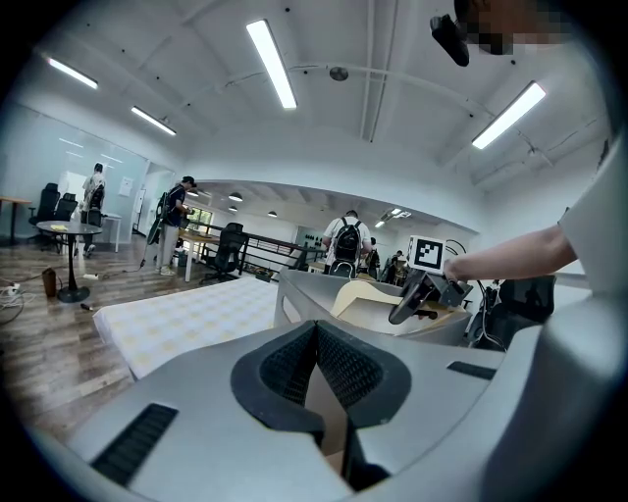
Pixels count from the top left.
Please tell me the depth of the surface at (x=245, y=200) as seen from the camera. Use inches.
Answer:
227.3 in, roughly.
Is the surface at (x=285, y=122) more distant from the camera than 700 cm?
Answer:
no
